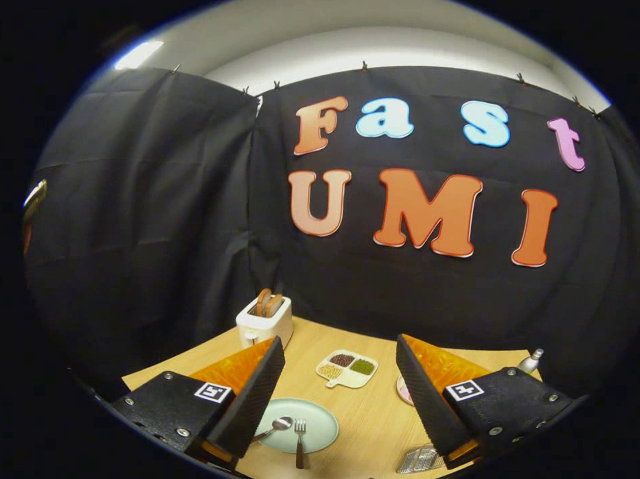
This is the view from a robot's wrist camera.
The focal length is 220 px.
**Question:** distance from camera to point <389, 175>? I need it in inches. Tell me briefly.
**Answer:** Somewhere near 26.6 inches.

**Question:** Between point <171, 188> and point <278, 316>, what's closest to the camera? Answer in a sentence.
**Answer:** It's point <278, 316>.

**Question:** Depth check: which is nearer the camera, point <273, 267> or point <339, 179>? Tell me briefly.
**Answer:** Point <339, 179>, by the look of it.

